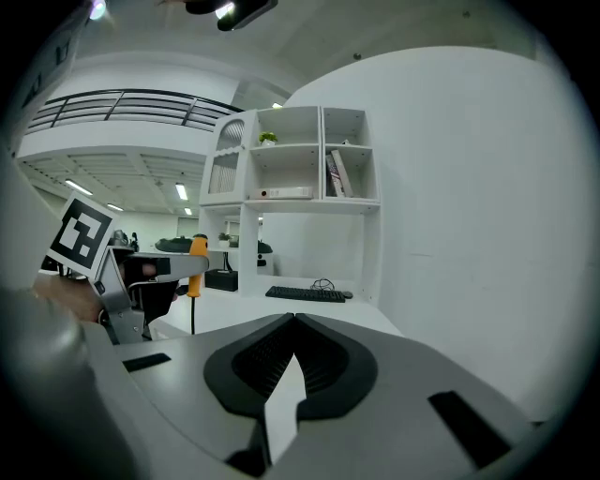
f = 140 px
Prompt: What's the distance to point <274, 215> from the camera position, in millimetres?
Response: 1849 millimetres.

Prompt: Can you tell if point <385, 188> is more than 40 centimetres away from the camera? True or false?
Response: True.

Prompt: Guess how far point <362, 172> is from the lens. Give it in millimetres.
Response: 801 millimetres.

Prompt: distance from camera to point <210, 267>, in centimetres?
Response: 80.0 centimetres.

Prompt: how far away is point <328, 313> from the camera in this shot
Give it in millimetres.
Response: 577 millimetres.

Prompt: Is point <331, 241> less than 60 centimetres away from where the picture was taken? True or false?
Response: False.

